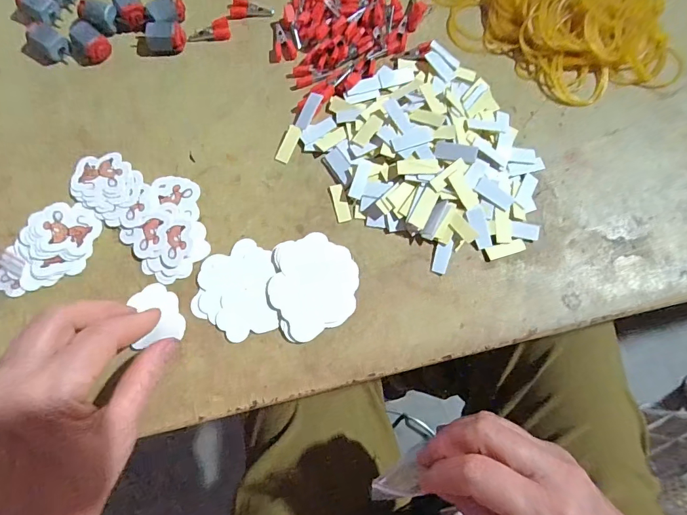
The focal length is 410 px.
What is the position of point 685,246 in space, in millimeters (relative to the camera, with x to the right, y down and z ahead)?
(239, -8, 298)

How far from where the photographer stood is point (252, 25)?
327mm

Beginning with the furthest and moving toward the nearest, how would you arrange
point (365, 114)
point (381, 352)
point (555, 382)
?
point (555, 382) > point (365, 114) > point (381, 352)

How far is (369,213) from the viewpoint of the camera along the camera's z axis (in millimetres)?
293

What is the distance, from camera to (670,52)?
32.6 centimetres

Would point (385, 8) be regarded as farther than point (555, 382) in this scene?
No

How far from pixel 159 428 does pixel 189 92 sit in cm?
24.5

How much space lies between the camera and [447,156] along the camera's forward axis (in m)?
0.29

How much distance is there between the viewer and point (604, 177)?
0.31 meters

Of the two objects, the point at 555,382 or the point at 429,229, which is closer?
the point at 429,229

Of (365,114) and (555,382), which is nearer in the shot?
(365,114)

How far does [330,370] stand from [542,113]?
0.25m

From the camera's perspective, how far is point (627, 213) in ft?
0.99

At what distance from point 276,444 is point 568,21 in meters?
0.42

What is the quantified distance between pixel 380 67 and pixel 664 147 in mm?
221

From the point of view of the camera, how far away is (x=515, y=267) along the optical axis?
0.29m

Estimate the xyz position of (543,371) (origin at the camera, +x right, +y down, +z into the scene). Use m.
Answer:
(0.186, 0.106, 0.391)

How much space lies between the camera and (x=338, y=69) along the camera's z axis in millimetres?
317

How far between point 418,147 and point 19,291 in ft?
0.96

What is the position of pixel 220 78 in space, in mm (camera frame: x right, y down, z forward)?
(-98, -141, 318)

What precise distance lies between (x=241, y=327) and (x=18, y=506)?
0.14 meters

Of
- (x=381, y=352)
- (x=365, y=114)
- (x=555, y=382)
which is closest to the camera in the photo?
(x=381, y=352)

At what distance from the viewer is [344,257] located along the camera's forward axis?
0.29 metres
